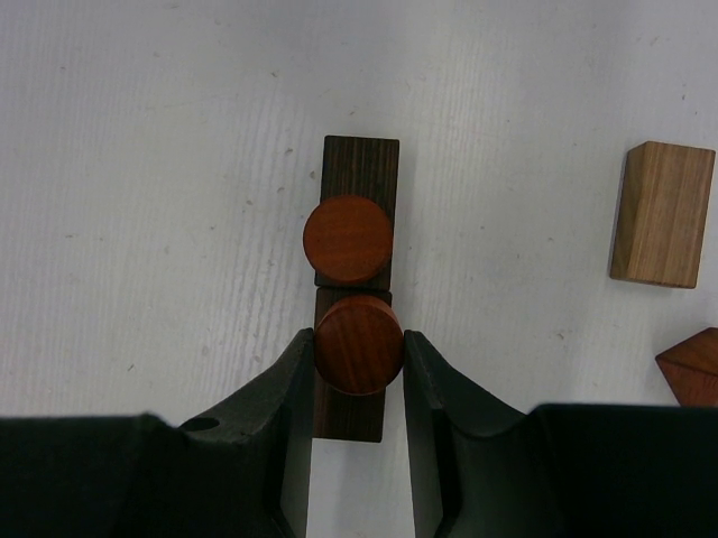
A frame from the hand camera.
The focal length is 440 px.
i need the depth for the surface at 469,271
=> Roughly 19.3 cm.
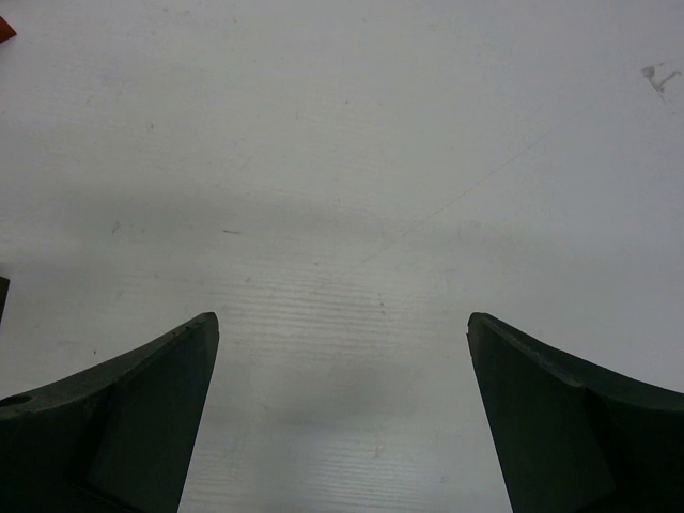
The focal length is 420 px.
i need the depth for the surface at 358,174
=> Roughly 25.9 cm.
